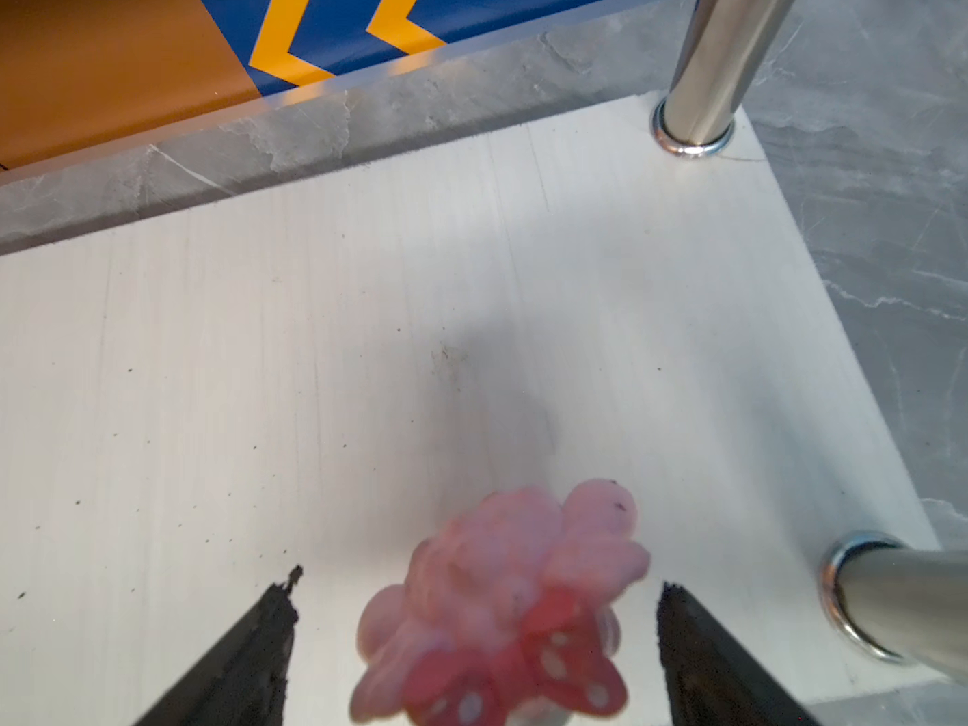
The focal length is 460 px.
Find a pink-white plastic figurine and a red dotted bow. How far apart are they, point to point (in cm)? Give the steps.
Pink-white plastic figurine: at (487, 642), depth ≈ 8.4 cm
Red dotted bow: at (464, 688), depth ≈ 7.9 cm
Difference in the image plane ≈ 0.6 cm
Depth difference = 8.4 - 7.9 = 0.5 cm
Distance = √(difference in the image plane² + depth difference²) = √(0.6² + 0.5²) = 0.8 cm
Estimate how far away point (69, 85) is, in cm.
30.2
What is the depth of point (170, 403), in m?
0.173
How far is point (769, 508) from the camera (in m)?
0.137
